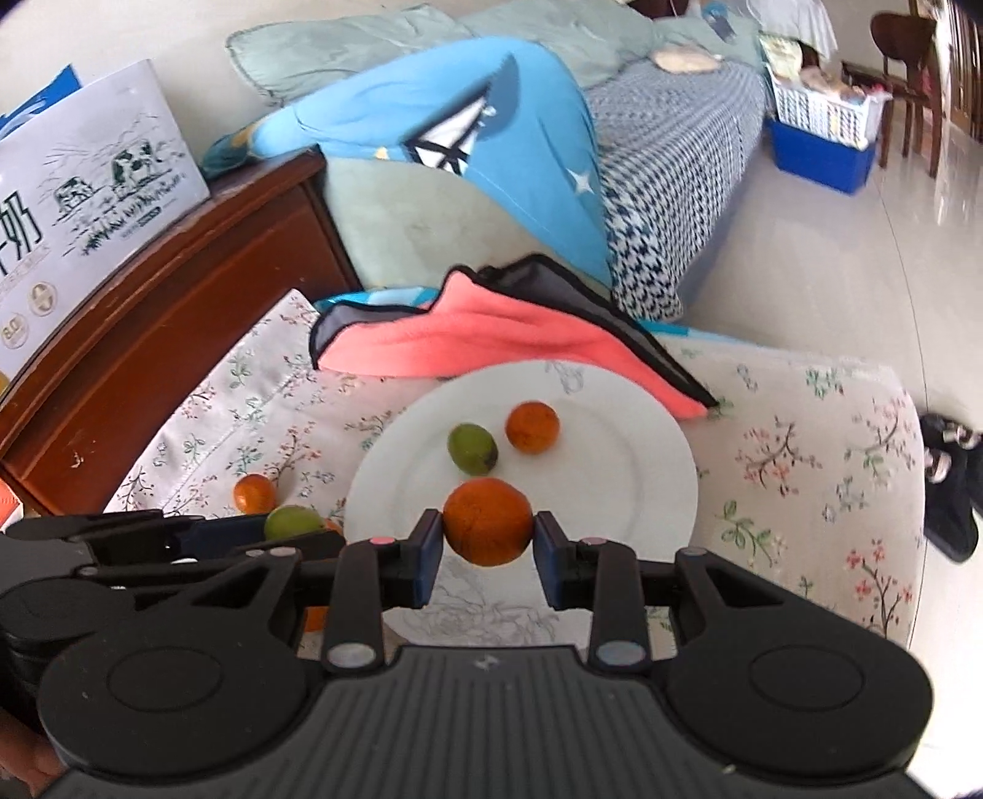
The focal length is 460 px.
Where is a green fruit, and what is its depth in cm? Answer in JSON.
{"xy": [472, 447], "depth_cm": 26.4}
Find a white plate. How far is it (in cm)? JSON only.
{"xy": [619, 472], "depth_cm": 25.1}
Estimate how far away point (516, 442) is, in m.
0.270
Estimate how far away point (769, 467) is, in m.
0.232
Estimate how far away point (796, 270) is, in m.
0.854
